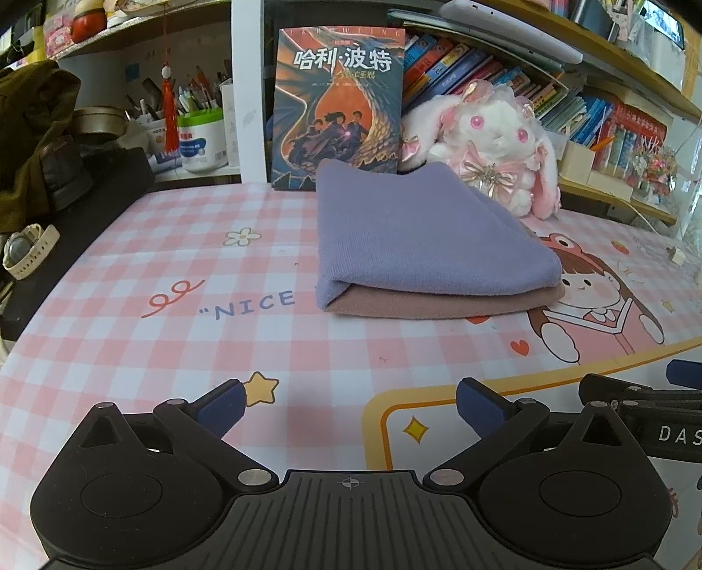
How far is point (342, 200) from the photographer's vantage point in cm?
27.8

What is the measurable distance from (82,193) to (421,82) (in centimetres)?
51.3

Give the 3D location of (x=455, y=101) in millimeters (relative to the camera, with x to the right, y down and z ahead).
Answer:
(132, -256, 346)

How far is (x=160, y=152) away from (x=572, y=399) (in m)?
0.699

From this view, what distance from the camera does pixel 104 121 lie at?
36.5 cm

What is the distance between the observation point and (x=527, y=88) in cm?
42.0

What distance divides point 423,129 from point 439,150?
1.41 inches

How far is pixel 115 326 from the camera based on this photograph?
0.218 m

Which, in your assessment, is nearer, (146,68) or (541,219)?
(541,219)

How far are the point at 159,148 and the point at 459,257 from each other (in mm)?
588

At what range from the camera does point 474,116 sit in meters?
0.338

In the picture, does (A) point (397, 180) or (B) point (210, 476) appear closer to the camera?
(B) point (210, 476)

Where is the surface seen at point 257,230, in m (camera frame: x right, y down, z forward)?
(-0.100, -0.076, 0.333)

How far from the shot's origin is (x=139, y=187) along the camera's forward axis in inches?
16.14

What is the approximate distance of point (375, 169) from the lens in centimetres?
38.0

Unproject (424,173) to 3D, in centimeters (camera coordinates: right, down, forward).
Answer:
(8.2, -14.7, 34.8)

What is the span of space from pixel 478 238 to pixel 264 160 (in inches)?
12.35

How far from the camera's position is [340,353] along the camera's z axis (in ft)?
0.707

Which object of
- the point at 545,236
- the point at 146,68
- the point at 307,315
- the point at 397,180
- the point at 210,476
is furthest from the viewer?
the point at 146,68

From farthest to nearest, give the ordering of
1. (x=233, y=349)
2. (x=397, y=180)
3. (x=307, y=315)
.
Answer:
(x=397, y=180) → (x=307, y=315) → (x=233, y=349)

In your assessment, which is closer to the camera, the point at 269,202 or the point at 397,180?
the point at 397,180

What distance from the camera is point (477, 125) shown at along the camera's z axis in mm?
341

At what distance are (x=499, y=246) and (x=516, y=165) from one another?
0.207 metres
